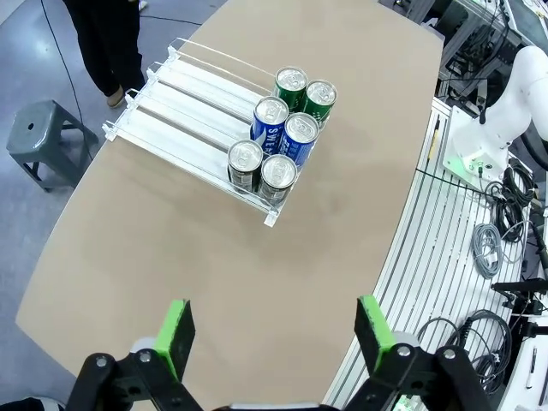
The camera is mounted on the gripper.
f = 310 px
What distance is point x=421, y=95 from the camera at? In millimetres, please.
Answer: 675 millimetres
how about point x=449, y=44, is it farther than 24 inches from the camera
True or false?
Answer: True
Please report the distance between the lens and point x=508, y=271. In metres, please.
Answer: 0.723 metres
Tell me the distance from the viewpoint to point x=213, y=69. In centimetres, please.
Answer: 61.5 centimetres
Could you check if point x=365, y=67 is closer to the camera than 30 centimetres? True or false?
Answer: False
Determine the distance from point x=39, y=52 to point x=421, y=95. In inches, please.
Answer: 96.0 inches
